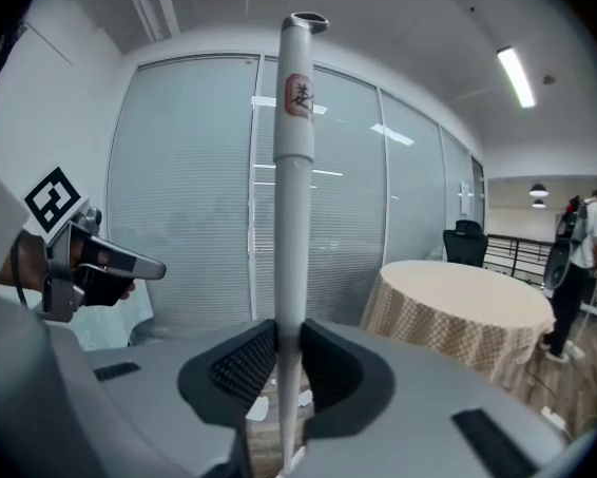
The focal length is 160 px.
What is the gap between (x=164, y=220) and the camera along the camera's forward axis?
0.831 meters

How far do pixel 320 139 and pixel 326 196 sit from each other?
419mm

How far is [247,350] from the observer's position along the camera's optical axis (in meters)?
0.071

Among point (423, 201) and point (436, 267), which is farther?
point (423, 201)

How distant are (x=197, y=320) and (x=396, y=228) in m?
1.775

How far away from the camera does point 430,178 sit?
1.397 m

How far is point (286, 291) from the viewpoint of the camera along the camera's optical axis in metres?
0.094

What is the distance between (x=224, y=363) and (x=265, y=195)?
101.1 centimetres

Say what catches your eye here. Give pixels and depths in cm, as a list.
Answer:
- broom pole [292,178]: 8.0 cm

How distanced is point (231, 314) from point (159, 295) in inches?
21.34

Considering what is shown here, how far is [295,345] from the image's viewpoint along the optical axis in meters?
0.100

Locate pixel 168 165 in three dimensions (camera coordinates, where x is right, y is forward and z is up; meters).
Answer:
(-0.834, 0.792, 0.479)

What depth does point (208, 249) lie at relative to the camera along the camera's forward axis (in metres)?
0.935

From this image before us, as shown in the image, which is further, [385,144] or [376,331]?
[385,144]

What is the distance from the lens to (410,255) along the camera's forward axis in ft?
4.630

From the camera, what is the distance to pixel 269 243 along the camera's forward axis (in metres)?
1.037

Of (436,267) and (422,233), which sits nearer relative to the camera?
(436,267)

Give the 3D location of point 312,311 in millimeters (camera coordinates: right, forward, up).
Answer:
(115, 1191, -574)
